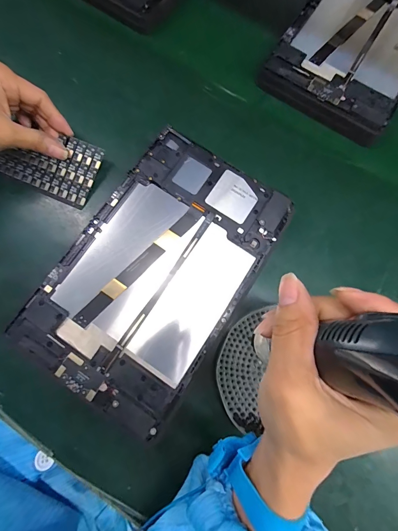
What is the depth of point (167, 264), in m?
0.268
